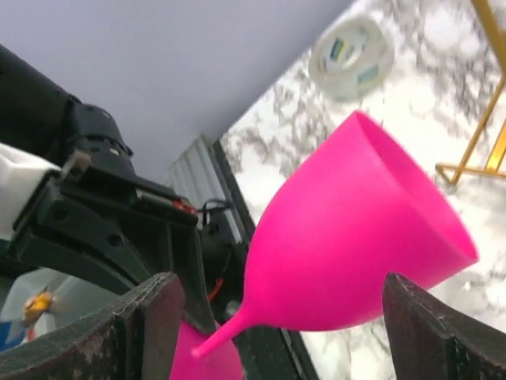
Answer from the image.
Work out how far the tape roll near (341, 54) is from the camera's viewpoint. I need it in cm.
Measured from the camera, the tape roll near (341, 54) is 61.6 cm away.
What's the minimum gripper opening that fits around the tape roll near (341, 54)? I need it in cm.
To fit around the tape roll near (341, 54), the fingers should spread 10.5 cm.
